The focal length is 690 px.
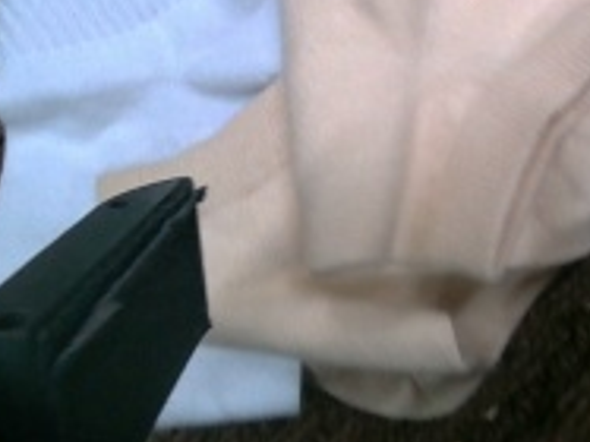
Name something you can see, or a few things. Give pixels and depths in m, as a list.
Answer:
- beige socks (465,102): 0.155 m
- white sock (118,23): 0.173 m

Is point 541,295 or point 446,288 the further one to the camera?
point 541,295

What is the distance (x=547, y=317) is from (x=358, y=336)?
6.9 centimetres

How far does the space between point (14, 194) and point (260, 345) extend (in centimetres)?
7.2

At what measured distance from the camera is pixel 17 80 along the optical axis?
17.3 cm

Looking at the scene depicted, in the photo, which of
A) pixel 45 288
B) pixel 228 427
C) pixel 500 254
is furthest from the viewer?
pixel 228 427

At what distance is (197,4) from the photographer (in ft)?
0.567

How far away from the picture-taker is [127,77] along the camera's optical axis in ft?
0.576

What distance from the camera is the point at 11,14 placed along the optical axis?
170mm

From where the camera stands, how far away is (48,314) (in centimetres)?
6.9

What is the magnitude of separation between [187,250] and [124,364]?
0.019 meters

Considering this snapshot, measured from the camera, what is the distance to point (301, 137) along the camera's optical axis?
0.162 m

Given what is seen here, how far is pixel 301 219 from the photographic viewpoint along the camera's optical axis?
16.0 centimetres

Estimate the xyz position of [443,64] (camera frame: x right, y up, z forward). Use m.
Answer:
(0.035, 0.037, 0.158)

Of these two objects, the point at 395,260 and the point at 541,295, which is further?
the point at 541,295

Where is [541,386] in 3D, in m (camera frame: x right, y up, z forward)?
(0.070, -0.048, 0.191)

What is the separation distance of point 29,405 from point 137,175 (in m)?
0.114

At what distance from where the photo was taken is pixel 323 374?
0.591 feet
